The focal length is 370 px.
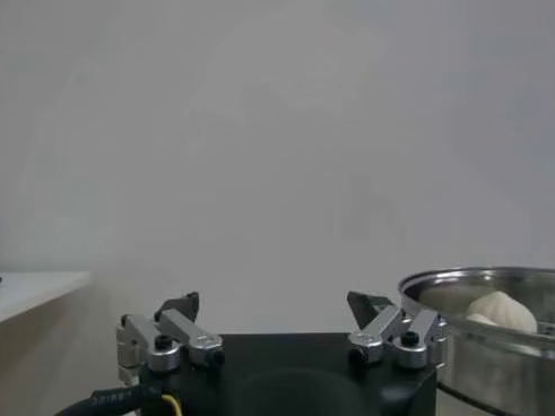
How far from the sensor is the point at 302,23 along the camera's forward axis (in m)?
0.64

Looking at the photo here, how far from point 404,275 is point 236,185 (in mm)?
334

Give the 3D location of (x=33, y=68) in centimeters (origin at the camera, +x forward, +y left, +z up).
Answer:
(63.4, 43.6, 24.9)

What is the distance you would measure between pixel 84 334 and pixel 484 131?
796mm

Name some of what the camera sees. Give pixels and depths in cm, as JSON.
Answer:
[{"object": "steamer", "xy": [523, 344], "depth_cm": 29.1}]

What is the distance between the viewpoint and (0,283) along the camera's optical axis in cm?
54.3

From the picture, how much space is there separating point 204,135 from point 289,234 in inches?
9.06

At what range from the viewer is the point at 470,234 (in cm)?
66.8

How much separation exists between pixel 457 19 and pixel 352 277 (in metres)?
0.48

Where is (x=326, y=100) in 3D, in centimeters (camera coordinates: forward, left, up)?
(65.0, -8.3, 18.7)

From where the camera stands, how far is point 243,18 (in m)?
0.64

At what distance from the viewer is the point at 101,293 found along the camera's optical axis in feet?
2.13

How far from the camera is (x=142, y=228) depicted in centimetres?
64.7

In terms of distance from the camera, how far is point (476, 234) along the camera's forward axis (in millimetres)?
668

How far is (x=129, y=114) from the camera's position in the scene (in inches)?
25.24
